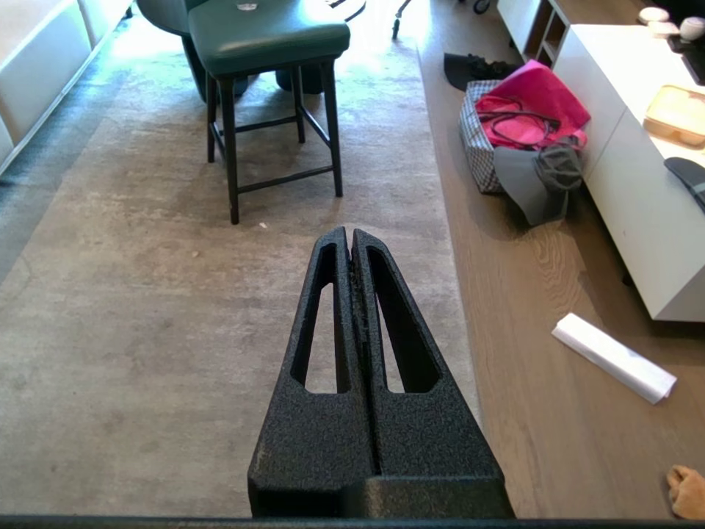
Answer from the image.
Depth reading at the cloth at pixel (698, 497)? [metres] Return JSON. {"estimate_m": 1.10}
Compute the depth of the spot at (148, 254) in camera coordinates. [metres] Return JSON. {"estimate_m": 1.51}
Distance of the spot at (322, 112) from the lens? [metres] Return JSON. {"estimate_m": 2.13}
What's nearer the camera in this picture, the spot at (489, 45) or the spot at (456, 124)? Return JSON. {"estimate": "spot at (456, 124)"}
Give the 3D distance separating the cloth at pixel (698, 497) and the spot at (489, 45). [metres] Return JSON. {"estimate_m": 2.31}
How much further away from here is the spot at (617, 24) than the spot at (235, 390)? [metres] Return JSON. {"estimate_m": 0.68}
